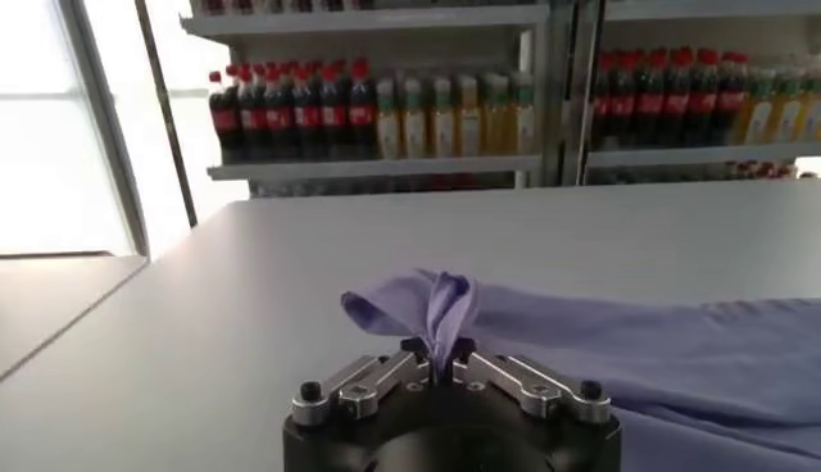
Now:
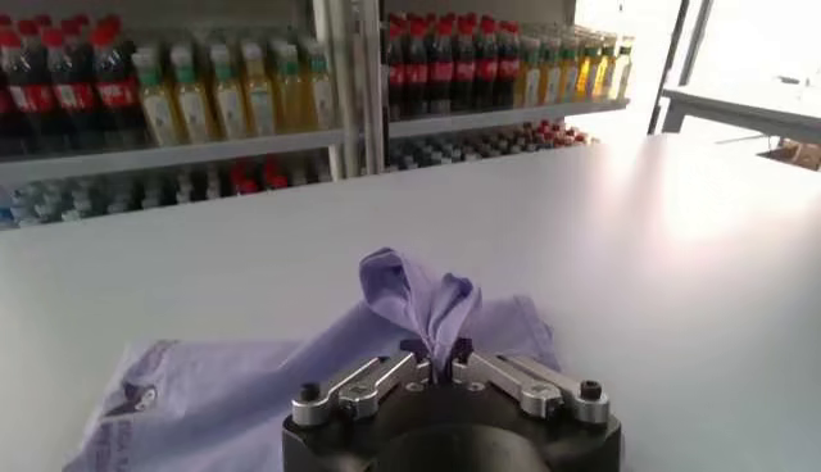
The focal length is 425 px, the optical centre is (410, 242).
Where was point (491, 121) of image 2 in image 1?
[701, 157]
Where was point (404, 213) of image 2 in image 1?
[623, 215]
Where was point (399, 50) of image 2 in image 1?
[606, 83]
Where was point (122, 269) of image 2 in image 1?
[387, 227]
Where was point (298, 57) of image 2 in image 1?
[508, 87]
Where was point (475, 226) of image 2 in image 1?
[702, 233]
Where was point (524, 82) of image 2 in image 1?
[748, 117]
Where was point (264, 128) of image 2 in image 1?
[469, 150]
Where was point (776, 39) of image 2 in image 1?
out of view
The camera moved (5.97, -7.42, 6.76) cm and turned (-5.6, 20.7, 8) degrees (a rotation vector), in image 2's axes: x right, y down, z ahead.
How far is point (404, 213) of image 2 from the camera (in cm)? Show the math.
Same point in image 1: (623, 215)
Lens distortion: small
Corrected for the turn = (623, 215) rotated by (5.6, -20.7, -8) degrees = (448, 161)
Disparity in y = 161 - 213 = -52 px
Pixels from centre = 161 - 242 = -81 px
Depth = (focal length * move down - pixels from centre * move ahead) / disparity = (425 * (-7.42) - (-81) * 6.76) / (-52) = (-3153.5 - (-547.56)) / (-52) = -2605.94 / (-52) = 50.1 cm
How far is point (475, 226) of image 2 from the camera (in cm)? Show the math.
Same point in image 1: (702, 233)
Lens distortion: small
Corrected for the turn = (702, 233) rotated by (5.6, -20.7, -8) degrees = (510, 170)
Disparity in y = 170 - 226 = -56 px
Pixels from centre = 170 - 242 = -72 px
Depth = (focal length * move down - pixels from centre * move ahead) / disparity = (425 * (-7.42) - (-72) * 6.76) / (-56) = (-3153.5 - (-486.72)) / (-56) = -2666.78 / (-56) = 47.6 cm
